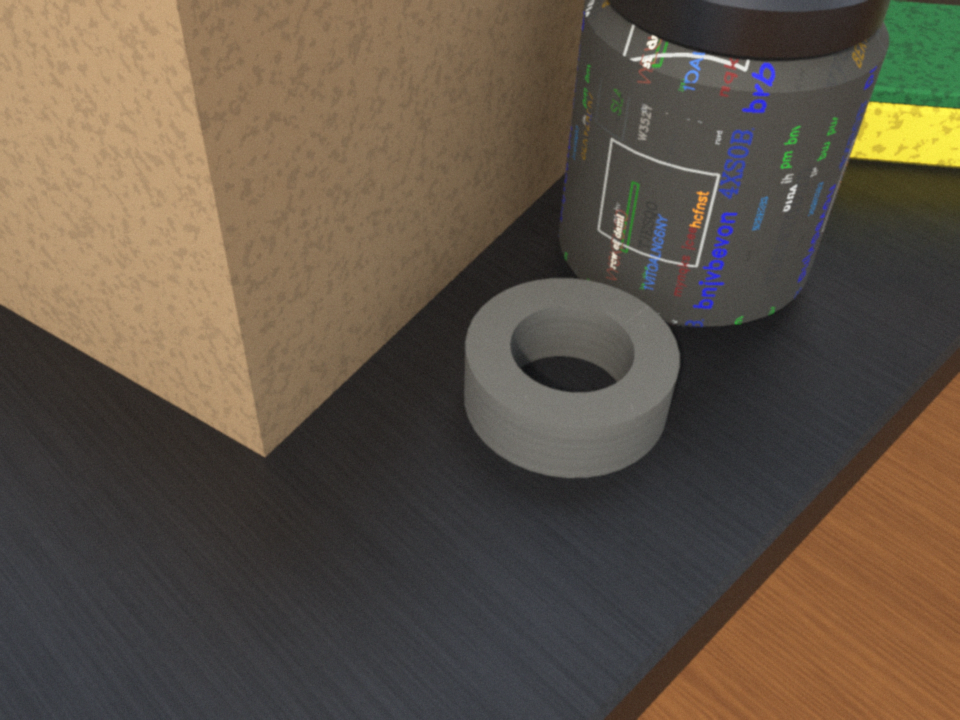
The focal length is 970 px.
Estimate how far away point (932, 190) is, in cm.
33.9
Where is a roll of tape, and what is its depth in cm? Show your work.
Pixel: (560, 418)
Opposite edges: (465, 374), (675, 381)
Span in pixels = √((675 - 465)² + (381 - 374)²) = 210 px
Actual span ≈ 5.2 cm
Distance from the camera = focal length · actual span / span in pixels = 970 · 5.2 / 210 = 24.0 cm
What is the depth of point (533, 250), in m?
0.308
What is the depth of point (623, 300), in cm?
26.3
